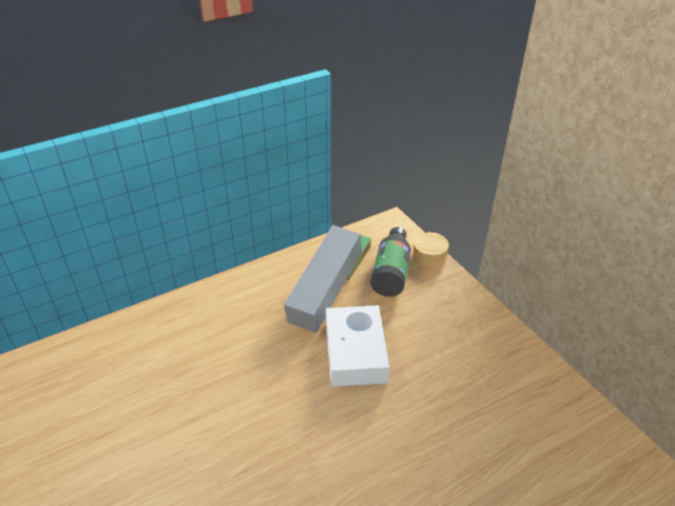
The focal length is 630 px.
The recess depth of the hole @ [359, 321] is 3.2cm.
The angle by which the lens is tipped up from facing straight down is 49 degrees.
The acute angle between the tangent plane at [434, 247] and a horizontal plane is 0 degrees.
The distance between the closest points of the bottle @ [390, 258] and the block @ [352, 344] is 5.4cm.
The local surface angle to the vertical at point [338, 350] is 90 degrees.
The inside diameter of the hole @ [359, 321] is 3.8cm.
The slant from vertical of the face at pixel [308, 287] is 81 degrees.
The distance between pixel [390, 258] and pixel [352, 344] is 16.7cm.
